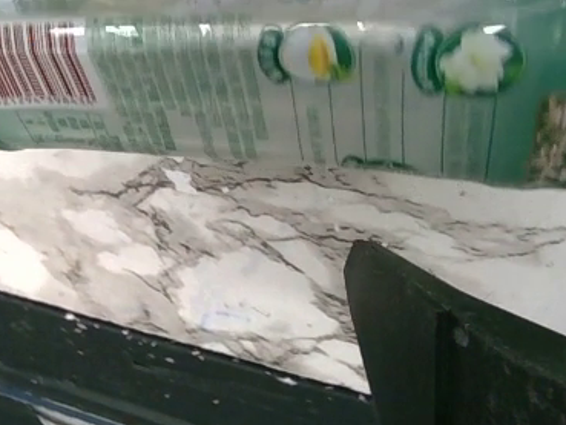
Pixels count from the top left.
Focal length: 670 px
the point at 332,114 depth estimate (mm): 120
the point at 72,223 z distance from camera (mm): 239
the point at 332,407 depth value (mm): 254
